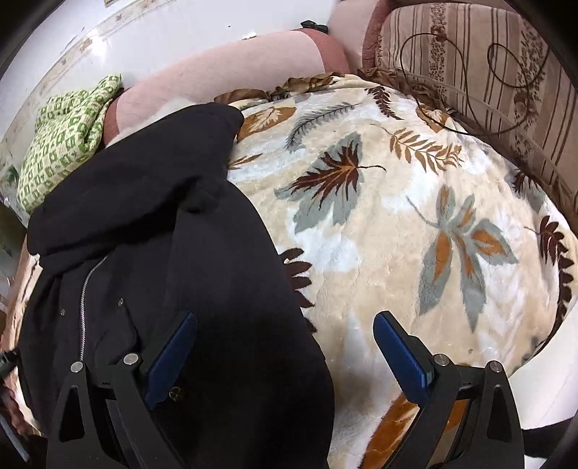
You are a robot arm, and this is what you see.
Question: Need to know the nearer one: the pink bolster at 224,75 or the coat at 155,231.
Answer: the coat

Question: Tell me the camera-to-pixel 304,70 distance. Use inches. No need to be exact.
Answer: roughly 18 inches

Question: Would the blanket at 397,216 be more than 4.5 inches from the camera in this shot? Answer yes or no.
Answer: yes

